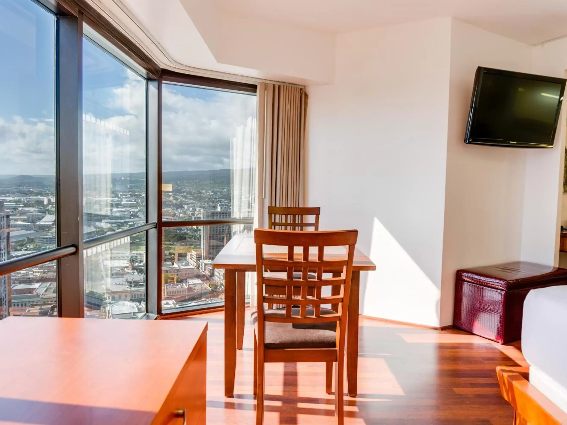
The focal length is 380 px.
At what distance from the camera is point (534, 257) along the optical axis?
3.66 m

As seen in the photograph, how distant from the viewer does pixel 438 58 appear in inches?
127

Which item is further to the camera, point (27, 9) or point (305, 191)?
point (305, 191)

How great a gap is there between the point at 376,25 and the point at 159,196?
8.26 ft

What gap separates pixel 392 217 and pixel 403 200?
19 cm

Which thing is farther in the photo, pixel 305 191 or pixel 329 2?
pixel 305 191

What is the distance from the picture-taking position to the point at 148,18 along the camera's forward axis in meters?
2.40

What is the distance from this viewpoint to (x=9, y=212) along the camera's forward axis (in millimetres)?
1711

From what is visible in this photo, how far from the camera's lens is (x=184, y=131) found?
11.8 ft

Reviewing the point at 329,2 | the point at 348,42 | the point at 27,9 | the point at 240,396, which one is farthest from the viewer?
the point at 348,42

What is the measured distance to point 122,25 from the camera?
249 cm

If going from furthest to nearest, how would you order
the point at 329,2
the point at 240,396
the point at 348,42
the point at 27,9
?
the point at 348,42, the point at 329,2, the point at 240,396, the point at 27,9

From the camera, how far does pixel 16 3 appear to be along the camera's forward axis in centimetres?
175

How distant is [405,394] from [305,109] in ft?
9.09

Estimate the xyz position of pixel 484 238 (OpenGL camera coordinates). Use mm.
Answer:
(1912, -248, -3525)

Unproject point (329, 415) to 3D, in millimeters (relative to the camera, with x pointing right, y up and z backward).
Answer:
(249, -1083, -2012)

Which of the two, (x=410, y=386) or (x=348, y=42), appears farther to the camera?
(x=348, y=42)

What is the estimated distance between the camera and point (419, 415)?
200 cm

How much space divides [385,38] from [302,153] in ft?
4.34

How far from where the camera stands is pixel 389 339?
10.0ft

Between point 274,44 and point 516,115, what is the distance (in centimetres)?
224

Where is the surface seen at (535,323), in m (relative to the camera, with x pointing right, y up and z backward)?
(0.94, -0.41, -1.37)

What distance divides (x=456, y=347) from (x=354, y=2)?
9.31 ft
